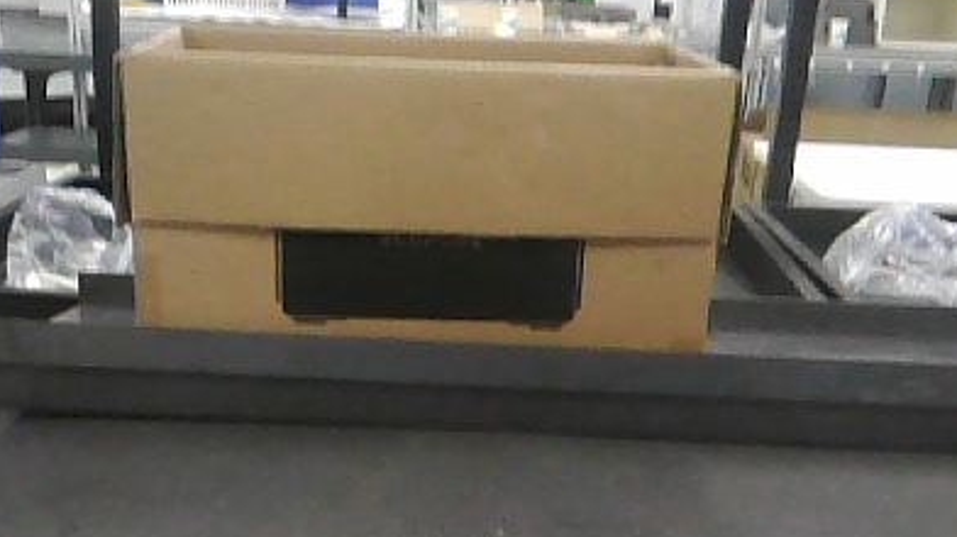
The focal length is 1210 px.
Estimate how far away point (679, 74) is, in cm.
90.5
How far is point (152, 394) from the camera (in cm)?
96.9
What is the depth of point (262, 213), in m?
0.93
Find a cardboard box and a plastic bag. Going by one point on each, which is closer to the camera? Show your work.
Cardboard box: at (447, 154), depth ≈ 91.3 cm
Plastic bag: at (902, 252), depth ≈ 168.8 cm
Depths: 91.3 < 168.8
Answer: cardboard box
